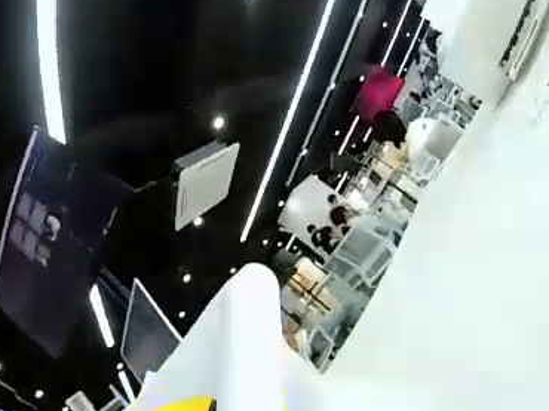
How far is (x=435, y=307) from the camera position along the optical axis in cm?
27.2

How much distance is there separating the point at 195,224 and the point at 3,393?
3.614m

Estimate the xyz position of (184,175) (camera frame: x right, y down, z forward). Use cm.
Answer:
(-88.0, -30.9, 302.3)

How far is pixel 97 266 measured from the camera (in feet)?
2.047

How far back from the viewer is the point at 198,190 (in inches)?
133.34

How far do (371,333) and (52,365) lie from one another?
437.5 cm

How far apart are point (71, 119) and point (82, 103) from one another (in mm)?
148

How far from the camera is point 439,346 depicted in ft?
0.668

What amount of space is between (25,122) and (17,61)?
0.470 metres

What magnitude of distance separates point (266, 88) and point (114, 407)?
469.3cm

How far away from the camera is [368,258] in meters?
2.605

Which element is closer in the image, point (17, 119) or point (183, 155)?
point (17, 119)

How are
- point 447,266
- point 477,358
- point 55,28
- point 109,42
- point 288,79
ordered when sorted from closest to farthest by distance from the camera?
point 477,358
point 447,266
point 55,28
point 109,42
point 288,79

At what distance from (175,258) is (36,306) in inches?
143.83

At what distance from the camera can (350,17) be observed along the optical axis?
13.912ft

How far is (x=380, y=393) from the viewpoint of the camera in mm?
228

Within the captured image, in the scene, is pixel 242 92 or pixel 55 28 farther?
pixel 242 92

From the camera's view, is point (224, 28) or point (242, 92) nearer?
point (224, 28)

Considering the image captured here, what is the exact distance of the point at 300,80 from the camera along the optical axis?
4097 millimetres

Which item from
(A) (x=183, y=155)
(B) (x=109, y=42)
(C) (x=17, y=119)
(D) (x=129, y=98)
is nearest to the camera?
(C) (x=17, y=119)

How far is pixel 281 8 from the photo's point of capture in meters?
3.029

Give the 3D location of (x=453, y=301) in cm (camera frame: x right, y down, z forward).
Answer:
(16.7, 7.8, 24.2)

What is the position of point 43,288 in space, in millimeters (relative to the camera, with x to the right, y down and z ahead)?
(-598, 200, 633)
